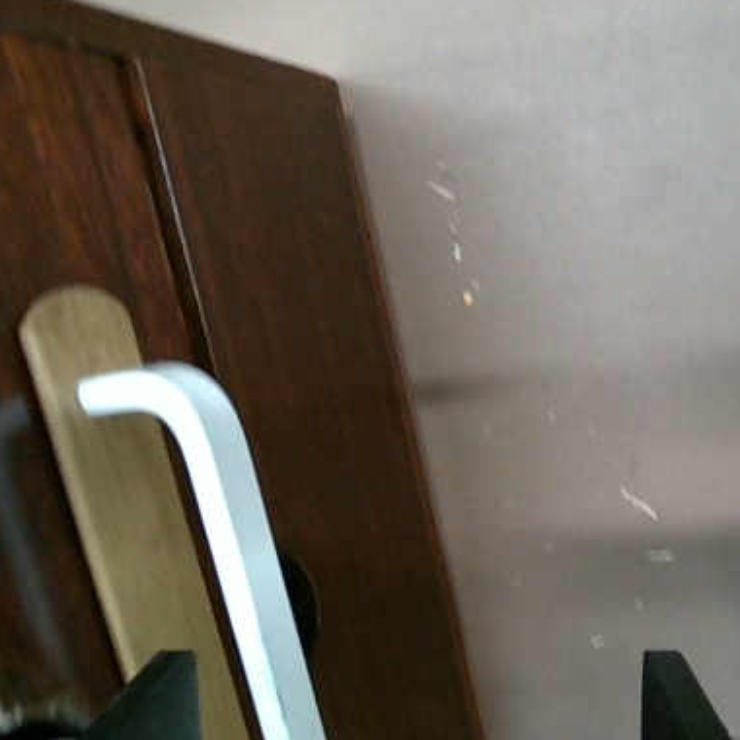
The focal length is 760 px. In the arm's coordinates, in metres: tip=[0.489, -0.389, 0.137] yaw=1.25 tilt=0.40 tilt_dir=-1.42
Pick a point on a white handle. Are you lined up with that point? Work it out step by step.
White handle: at (180, 394)
Spot straight below the gripper: (576, 456)
Gap right in the picture ≈ -0.050 m
Gap up in the picture ≈ 0.061 m
Picture right, in the arm's axes = (cos(yaw), sin(yaw)) = (cos(1.25), sin(1.25)) = (0.315, 0.949)
Picture up, in the arm's axes = (-sin(yaw), cos(yaw)) = (-0.949, 0.315)
Move = gap right × picture right + gap up × picture up = -0.050 × (0.315, 0.949) + 0.061 × (-0.949, 0.315) = (-0.074, -0.028) m
Goal = tip + move = (0.489, -0.389) + (-0.074, -0.028) = (0.415, -0.417) m
Length of the move = √((-0.074)² + (-0.028)²) = 0.079 m
Lined up (within 0.02 m)? 0.079 ≥ 0.02, so no
